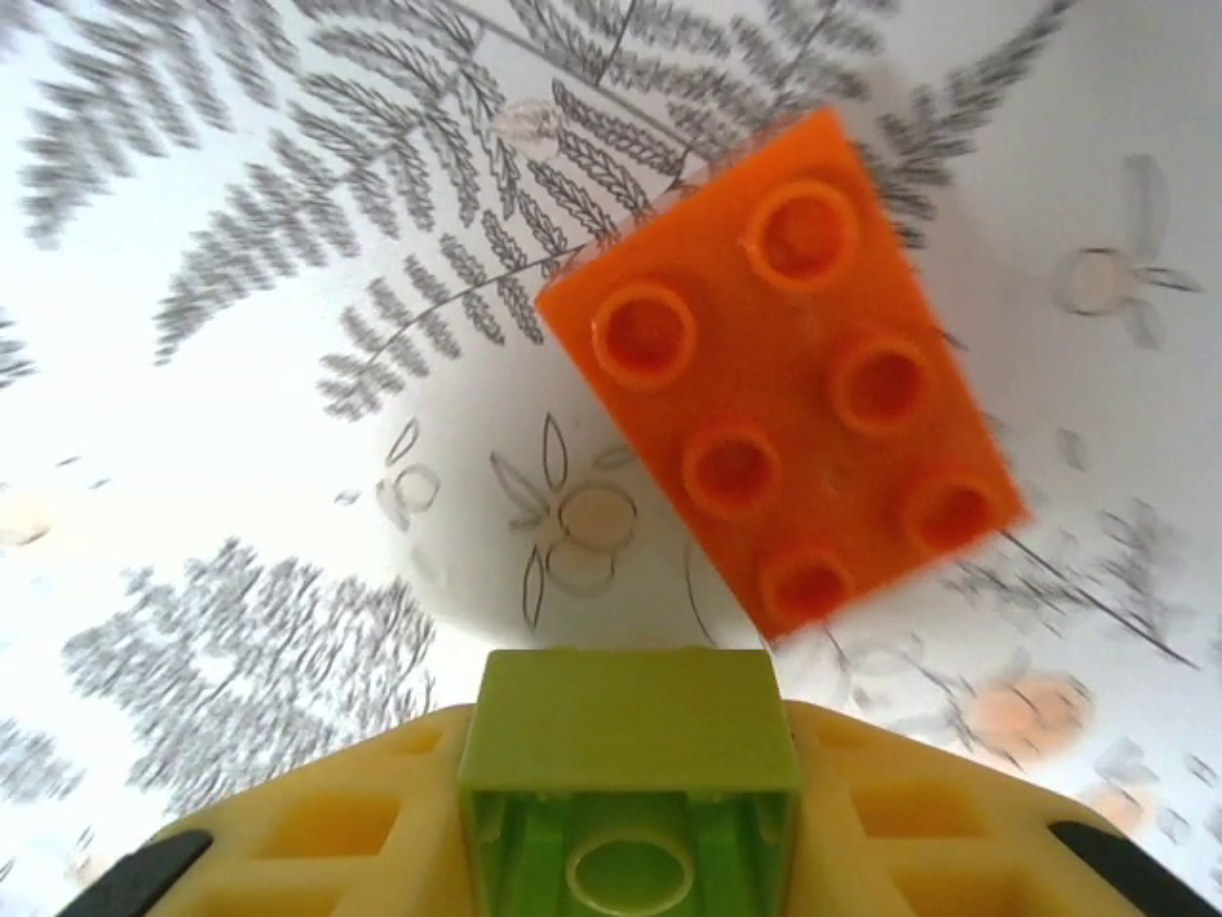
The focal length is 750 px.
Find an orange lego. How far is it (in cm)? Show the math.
Pixel: (783, 449)
Endpoints: (655, 480), (930, 307)
Apparent size = √((930 − 655)² + (480 − 307)²) = 325 px
True size ≈ 3.1 cm
Depth = focal length × true size / apparent size = 750 × 3.1 / 325 = 7.2 cm
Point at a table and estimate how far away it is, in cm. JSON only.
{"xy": [230, 478], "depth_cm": 10.0}
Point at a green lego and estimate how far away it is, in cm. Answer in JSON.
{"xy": [631, 765], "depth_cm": 7.2}
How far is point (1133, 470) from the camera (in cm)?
9.6
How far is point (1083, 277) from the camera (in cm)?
8.7
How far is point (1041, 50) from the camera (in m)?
0.078
